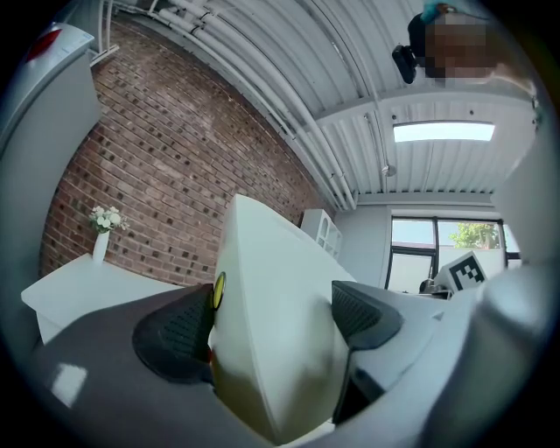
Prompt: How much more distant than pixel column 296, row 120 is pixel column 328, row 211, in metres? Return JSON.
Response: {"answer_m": 1.27}

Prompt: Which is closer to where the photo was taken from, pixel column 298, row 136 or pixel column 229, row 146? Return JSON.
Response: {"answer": "pixel column 229, row 146"}

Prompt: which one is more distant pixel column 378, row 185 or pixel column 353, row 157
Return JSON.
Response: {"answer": "pixel column 378, row 185"}

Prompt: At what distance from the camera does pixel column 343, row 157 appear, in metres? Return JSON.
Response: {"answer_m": 1.82}

